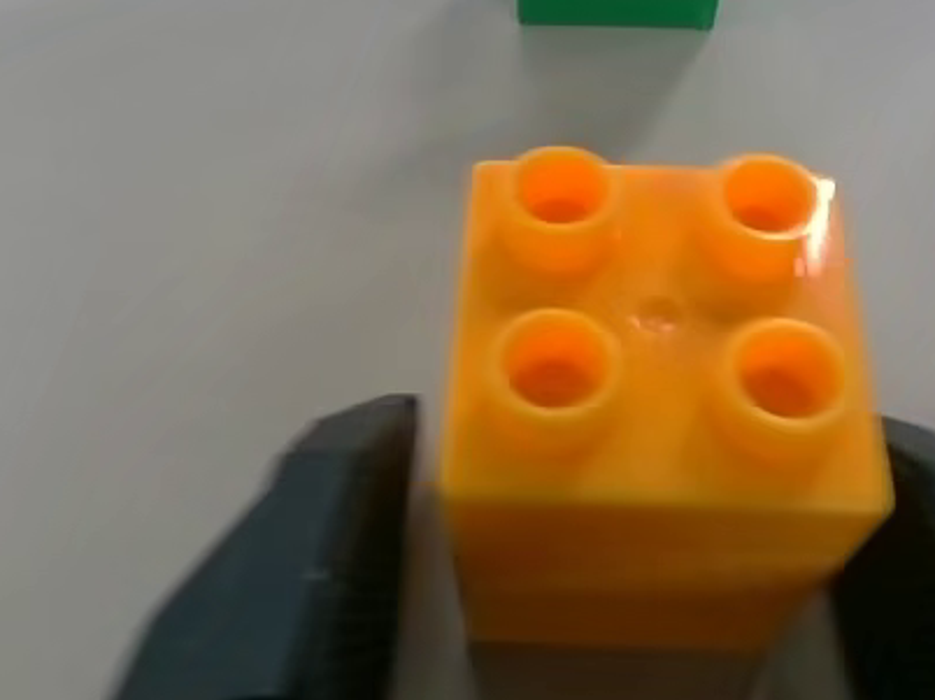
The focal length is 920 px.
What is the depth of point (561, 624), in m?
0.09
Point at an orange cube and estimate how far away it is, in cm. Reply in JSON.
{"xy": [664, 468], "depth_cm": 7.1}
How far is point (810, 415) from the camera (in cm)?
7.4
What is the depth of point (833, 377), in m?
0.07
